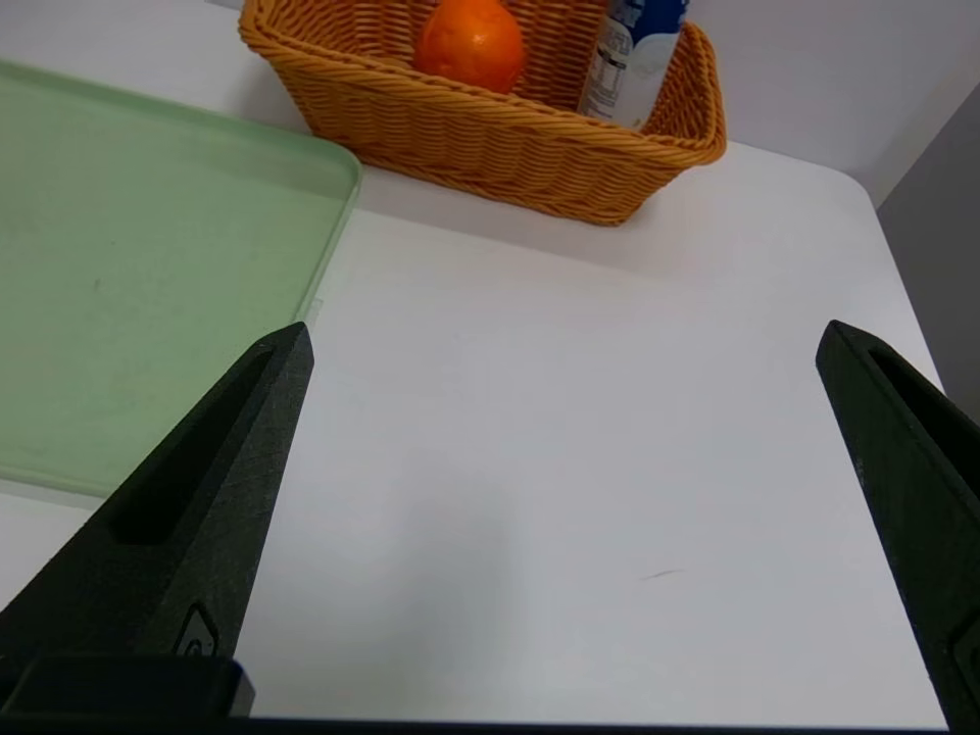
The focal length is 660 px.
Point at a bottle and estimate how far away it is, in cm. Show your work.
Location: (625, 88)
Opposite edges: (597, 46), (668, 67)
Apparent size = √((668 - 597)² + (67 - 46)²) = 74 px
Real size ≈ 4.6 cm
Depth = focal length × real size / apparent size = 660 × 4.6 / 74 = 41.0 cm
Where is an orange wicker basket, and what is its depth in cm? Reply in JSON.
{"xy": [506, 146], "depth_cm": 40.2}
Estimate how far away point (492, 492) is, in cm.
31.8
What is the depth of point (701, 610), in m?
0.302
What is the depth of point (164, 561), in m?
0.073
